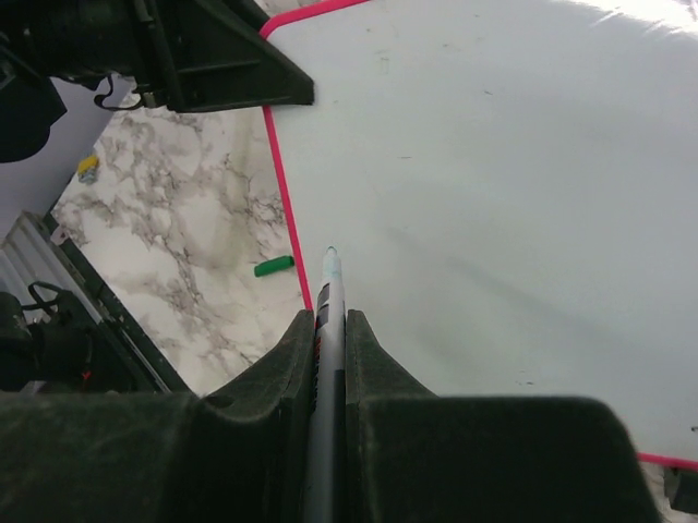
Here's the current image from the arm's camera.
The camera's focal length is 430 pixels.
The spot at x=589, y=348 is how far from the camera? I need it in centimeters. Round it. Roughly 24 centimetres.
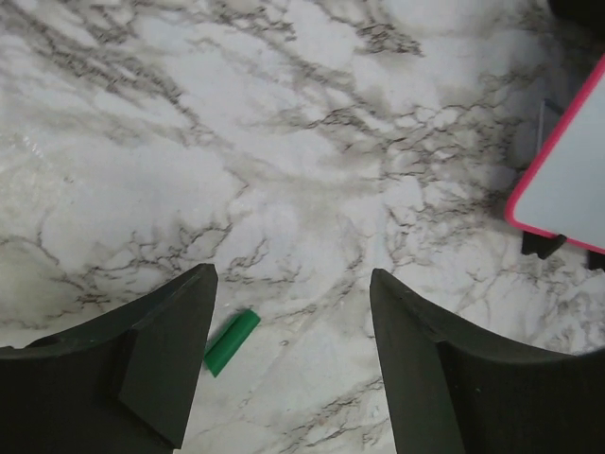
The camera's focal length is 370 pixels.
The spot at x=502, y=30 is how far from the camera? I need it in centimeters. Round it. Roughly 36 centimetres.
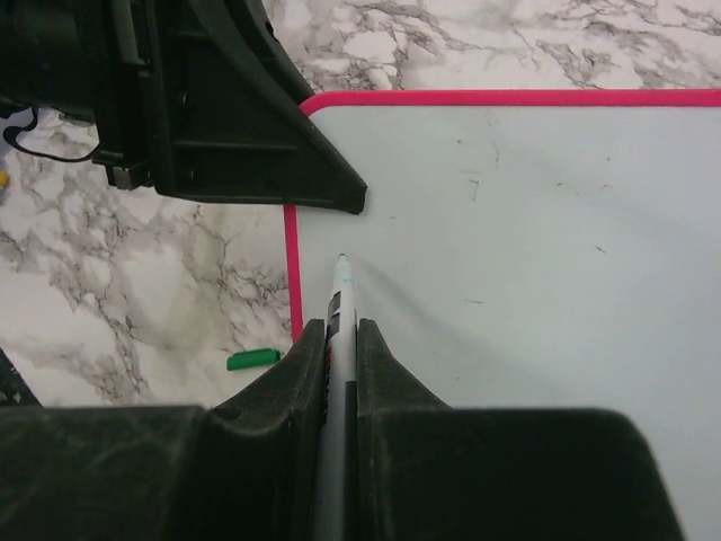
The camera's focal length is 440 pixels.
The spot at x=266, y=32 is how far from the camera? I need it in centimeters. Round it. Roughly 19 centimetres.
